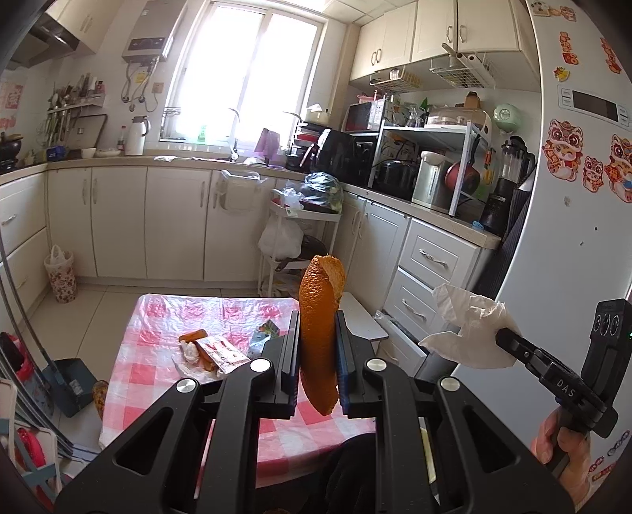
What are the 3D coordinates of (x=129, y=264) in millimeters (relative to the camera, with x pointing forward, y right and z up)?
(1153, -1108, -51)

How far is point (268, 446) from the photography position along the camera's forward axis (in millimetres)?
306

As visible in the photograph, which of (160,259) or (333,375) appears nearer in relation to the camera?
(333,375)

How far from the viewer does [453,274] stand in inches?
29.54

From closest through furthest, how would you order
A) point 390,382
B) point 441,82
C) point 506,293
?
1. point 390,382
2. point 506,293
3. point 441,82

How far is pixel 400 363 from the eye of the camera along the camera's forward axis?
0.90 m

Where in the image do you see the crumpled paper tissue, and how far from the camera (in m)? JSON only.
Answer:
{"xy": [470, 336], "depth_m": 0.192}

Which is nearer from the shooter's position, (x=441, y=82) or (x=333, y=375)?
(x=333, y=375)

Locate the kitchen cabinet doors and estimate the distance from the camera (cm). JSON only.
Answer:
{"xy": [119, 222], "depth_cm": 103.8}

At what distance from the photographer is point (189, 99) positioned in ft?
4.58

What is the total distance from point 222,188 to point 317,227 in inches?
25.61

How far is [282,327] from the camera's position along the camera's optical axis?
633 mm

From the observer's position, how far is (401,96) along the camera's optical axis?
146.4cm

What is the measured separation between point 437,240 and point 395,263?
0.25 meters

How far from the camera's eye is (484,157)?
927 millimetres

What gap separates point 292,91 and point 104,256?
6.058ft

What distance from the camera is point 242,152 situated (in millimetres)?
1597

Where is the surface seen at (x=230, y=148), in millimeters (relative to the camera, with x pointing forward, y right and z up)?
(1593, -615, 789)

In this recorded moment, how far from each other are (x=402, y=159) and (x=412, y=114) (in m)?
0.35

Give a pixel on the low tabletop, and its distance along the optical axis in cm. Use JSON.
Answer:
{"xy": [166, 316], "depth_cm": 54.0}

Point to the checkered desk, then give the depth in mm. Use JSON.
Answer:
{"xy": [166, 356], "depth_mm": 425}
